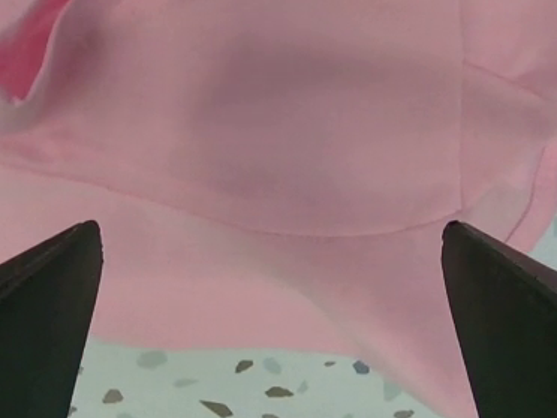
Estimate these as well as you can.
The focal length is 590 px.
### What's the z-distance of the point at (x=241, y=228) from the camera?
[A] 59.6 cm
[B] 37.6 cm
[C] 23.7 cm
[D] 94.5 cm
C

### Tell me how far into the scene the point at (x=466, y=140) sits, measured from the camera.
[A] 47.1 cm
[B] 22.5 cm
B

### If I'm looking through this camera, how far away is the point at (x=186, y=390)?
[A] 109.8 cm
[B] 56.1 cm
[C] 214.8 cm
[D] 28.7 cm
D

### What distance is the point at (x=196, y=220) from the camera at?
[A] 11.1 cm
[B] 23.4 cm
B

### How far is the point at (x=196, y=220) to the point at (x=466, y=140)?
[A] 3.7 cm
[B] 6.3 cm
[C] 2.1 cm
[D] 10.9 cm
D

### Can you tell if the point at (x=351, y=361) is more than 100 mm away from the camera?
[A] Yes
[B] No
A

